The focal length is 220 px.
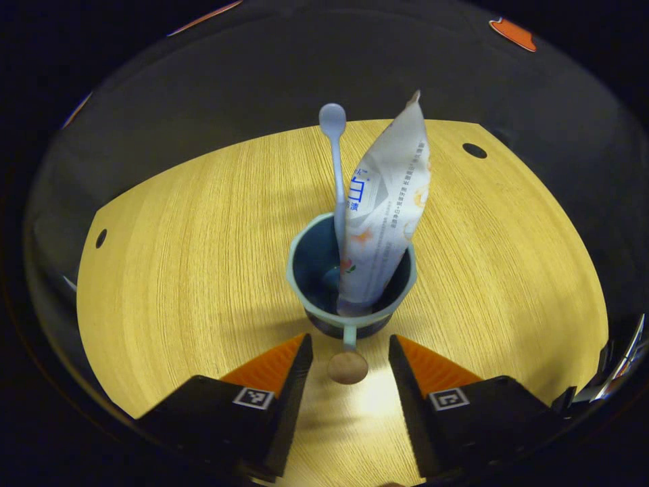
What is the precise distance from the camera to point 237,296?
228 mm

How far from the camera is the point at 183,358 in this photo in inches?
7.35

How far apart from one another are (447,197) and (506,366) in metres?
0.283

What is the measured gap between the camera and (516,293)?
0.187 meters

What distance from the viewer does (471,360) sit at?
0.158m

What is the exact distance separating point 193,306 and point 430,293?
0.924 ft

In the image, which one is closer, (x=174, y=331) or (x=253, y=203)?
(x=174, y=331)

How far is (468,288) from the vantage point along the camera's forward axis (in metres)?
0.201

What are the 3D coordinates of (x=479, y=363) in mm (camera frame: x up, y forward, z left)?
(-149, 154, -164)

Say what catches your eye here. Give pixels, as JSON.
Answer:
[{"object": "toothpaste", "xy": [385, 210]}, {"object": "cup", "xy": [315, 269]}]

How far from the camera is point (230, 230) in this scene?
0.928 feet

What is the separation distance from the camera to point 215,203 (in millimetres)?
318

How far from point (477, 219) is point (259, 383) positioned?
32.5 centimetres

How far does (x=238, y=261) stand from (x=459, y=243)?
27.8cm

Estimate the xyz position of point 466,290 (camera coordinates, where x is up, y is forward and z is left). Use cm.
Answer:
(-6.0, 20.1, -15.8)

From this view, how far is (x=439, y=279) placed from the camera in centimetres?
21.3

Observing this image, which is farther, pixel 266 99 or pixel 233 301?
pixel 266 99

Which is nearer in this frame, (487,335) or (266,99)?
(487,335)
